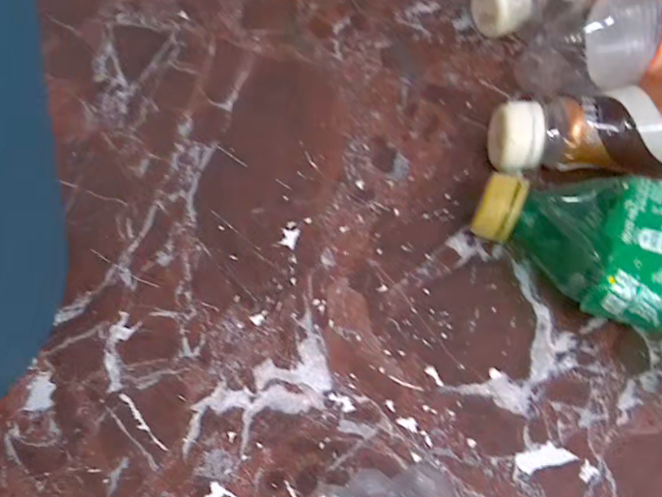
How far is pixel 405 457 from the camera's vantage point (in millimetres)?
326

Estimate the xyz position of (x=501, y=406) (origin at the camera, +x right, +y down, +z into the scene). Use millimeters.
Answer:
(77, 74, 349)

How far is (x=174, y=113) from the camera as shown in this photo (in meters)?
0.395

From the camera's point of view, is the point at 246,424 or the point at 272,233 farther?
the point at 272,233

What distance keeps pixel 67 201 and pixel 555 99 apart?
26.4cm

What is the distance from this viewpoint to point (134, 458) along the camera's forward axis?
0.962ft

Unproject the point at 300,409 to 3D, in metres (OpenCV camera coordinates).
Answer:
(-0.016, 0.074, 0.325)

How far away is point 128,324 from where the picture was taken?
325 mm

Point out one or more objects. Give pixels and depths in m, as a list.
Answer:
- red-brown marble floor (207,78): 0.412 m

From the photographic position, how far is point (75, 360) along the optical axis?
310 mm

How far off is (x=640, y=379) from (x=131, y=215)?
0.266 m

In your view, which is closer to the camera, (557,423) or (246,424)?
(246,424)

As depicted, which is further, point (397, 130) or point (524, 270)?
point (397, 130)

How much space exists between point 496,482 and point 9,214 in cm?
24.8

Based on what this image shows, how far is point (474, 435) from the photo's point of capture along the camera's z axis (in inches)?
13.31

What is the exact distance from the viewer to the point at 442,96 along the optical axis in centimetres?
43.7

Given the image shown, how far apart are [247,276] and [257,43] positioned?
0.155 metres

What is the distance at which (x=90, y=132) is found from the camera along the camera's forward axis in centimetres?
37.7
